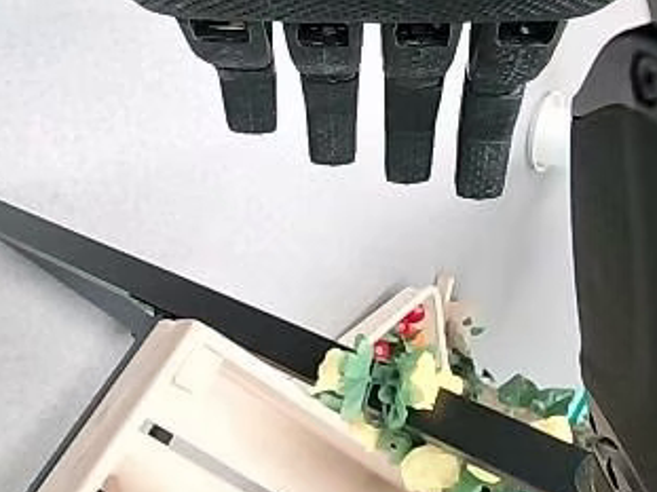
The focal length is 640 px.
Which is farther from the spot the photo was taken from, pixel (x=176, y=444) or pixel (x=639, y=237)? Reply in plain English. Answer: Pixel (x=176, y=444) is deeper.
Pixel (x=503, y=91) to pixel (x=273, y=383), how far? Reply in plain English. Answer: Estimated: 11.3 inches.
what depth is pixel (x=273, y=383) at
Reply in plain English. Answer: Around 15.4 inches.
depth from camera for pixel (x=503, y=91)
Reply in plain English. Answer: Approximately 5.5 inches.
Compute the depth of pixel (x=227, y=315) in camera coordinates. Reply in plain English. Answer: The camera is 18.4 inches from pixel (x=227, y=315).
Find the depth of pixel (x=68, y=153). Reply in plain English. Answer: About 28.4 inches.
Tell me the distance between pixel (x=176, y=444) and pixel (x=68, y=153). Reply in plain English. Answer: Estimated: 16.3 inches.
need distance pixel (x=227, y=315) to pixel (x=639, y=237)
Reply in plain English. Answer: Roughly 16.4 inches.
